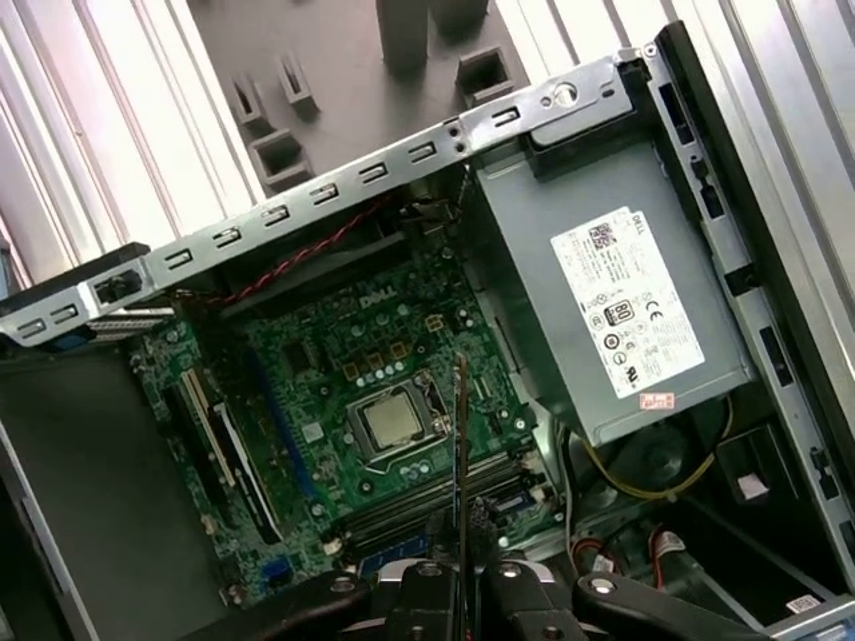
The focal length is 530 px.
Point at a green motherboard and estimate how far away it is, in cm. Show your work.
Location: (303, 417)
Opposite edges: (184, 478), (508, 378)
Apparent span = √((508 − 184)² + (478 − 378)²) = 339 px
True span ≈ 24.3 cm
Distance from the camera = focal length × true span / apparent span = 530 × 24.3 / 339 = 38.0 cm
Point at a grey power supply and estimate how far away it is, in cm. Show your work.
Location: (609, 301)
Opposite edges: (558, 179), (659, 418)
Apparent span = √((659 − 558)² + (418 − 179)²) = 259 px
True span ≈ 11.6 cm
Distance from the camera = focal length × true span / apparent span = 530 × 11.6 / 259 = 23.7 cm
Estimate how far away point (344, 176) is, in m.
0.217
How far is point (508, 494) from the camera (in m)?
0.369
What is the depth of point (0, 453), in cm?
22.3
